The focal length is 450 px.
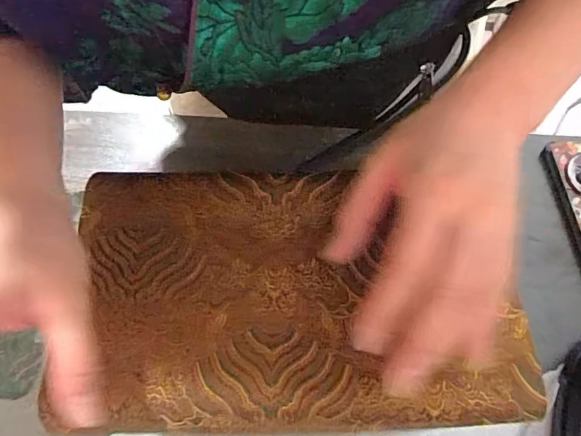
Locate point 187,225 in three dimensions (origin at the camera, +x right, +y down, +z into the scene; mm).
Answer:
(-71, 5, 309)

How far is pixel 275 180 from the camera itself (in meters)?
0.316

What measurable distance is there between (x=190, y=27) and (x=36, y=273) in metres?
0.140

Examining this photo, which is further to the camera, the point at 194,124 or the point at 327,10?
the point at 194,124

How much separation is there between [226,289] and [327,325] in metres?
0.069

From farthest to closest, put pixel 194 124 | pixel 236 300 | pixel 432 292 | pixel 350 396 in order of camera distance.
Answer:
pixel 194 124
pixel 236 300
pixel 350 396
pixel 432 292

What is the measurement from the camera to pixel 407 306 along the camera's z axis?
210 mm

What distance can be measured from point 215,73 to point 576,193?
1.363 feet

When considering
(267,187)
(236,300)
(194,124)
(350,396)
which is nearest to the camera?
(350,396)

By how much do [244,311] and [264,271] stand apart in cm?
2.9

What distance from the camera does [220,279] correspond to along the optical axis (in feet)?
0.957

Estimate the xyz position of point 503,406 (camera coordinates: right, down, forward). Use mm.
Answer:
(120, 106, 251)

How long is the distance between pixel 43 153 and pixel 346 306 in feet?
0.659

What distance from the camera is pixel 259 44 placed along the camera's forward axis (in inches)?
9.21

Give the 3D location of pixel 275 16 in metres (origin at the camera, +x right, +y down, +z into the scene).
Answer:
(-0.007, -0.097, 0.218)

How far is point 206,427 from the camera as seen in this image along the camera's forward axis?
0.267m

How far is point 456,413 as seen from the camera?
0.833ft

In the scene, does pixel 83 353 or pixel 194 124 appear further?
pixel 194 124

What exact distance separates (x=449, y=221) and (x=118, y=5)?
0.635 feet

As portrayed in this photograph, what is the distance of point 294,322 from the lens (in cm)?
27.8

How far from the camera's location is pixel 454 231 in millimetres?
210

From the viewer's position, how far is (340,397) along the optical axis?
0.846ft

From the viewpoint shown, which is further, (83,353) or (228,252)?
(228,252)
